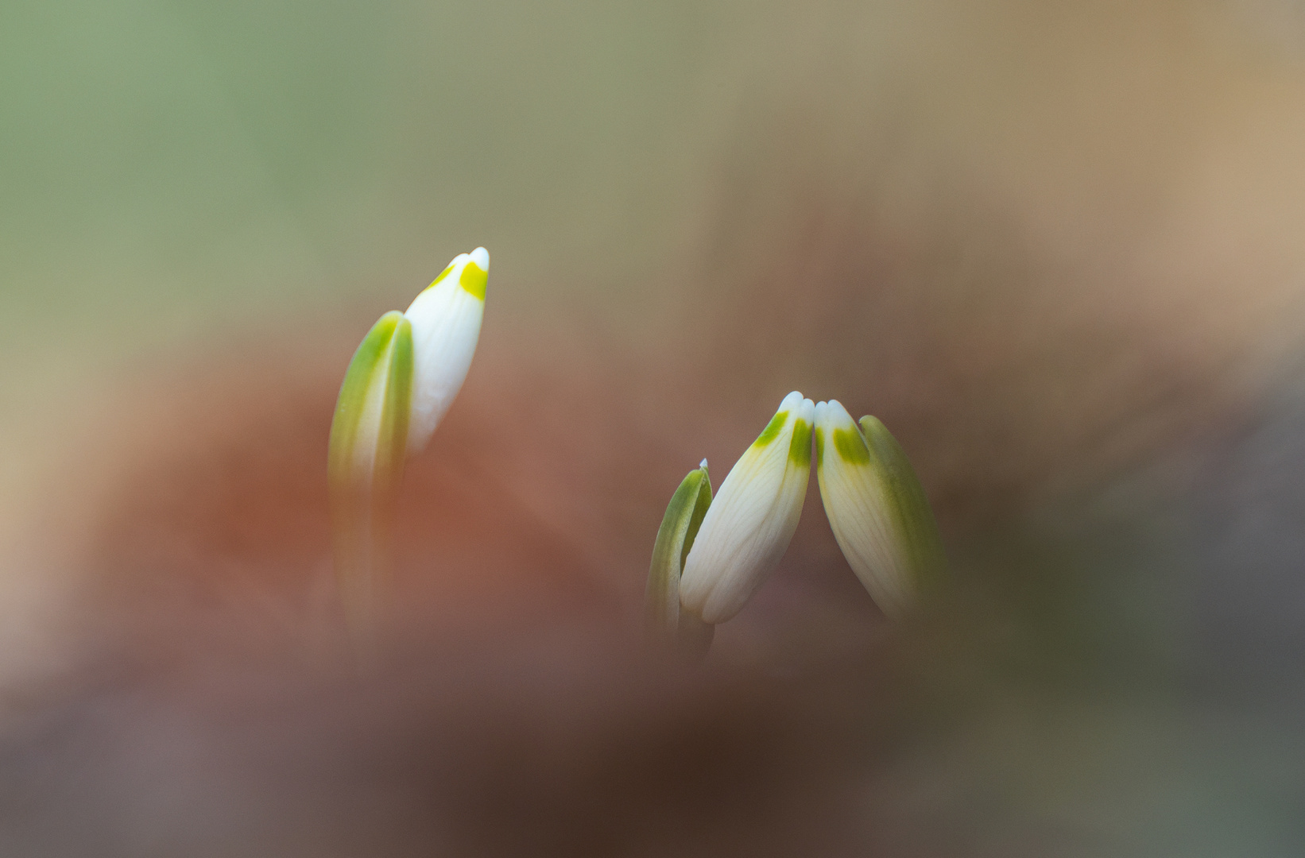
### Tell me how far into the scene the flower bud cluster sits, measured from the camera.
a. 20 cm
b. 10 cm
b. 10 cm

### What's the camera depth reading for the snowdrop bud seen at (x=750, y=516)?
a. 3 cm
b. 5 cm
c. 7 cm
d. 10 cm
d. 10 cm

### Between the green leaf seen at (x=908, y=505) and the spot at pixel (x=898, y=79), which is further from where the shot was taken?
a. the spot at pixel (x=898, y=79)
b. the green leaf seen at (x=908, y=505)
a. the spot at pixel (x=898, y=79)

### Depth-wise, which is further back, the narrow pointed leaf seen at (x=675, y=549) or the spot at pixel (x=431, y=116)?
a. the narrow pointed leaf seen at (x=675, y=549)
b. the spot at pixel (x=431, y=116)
b. the spot at pixel (x=431, y=116)

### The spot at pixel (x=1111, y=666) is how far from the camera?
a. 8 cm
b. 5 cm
a. 8 cm

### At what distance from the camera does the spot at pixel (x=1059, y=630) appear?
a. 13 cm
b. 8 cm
b. 8 cm

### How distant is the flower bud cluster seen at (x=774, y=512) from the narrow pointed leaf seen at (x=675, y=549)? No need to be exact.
1 cm.

